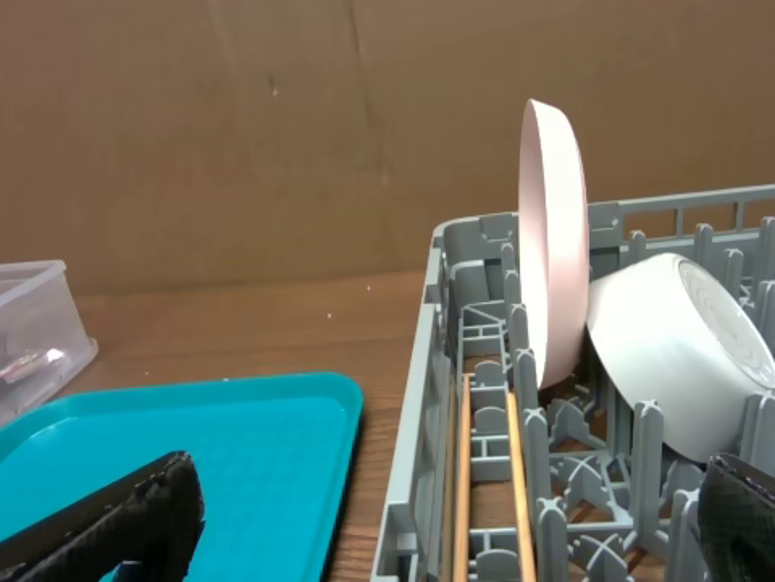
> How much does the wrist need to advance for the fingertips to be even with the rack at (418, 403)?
13.3 cm
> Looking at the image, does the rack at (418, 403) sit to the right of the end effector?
no
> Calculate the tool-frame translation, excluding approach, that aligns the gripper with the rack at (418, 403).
left 1.4 cm, down 8.2 cm
